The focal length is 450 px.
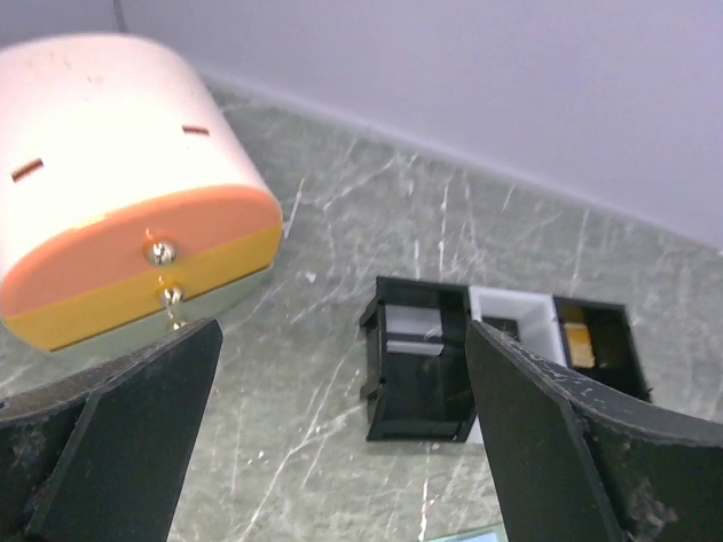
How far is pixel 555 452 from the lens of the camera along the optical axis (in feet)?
0.290

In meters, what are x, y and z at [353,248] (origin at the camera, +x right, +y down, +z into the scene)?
(-0.011, -0.032, 0.626)

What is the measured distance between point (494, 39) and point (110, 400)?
2.052 ft

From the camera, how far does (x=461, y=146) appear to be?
0.743 metres

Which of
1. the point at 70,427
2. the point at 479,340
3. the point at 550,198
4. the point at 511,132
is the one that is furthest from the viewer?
the point at 550,198

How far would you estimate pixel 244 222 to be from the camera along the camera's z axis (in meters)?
0.373

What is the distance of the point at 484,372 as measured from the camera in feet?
0.435

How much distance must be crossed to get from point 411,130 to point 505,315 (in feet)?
1.093

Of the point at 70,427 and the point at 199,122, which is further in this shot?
the point at 199,122

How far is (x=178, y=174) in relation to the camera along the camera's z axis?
307mm

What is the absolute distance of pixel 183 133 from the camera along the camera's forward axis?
33.3 cm

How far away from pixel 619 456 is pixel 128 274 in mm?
351

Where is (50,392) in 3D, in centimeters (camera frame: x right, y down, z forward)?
(-6.2, 2.4, 8.8)

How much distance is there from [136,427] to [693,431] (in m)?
0.108

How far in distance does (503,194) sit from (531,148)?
3.28 inches

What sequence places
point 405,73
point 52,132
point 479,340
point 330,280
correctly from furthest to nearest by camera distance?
1. point 405,73
2. point 330,280
3. point 52,132
4. point 479,340

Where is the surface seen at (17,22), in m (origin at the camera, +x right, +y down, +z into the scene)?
(-0.385, -0.279, 0.499)

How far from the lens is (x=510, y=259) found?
69.8 cm

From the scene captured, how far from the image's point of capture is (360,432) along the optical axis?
519 millimetres

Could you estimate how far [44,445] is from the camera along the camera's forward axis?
0.074 metres

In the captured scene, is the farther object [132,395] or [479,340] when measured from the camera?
[479,340]

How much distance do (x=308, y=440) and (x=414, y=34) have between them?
524mm

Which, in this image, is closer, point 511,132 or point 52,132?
point 52,132
